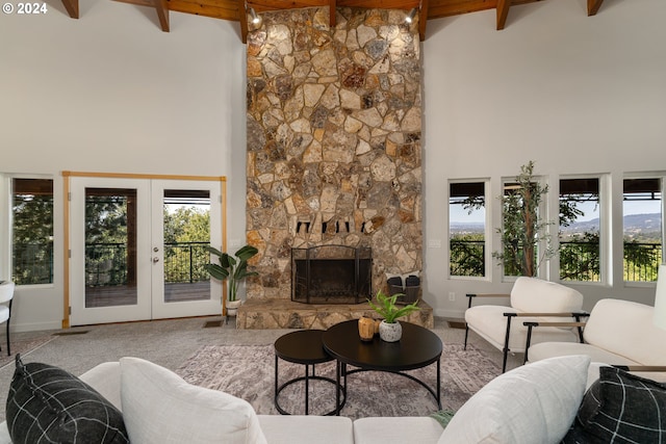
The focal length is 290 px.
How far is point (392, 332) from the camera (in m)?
2.260
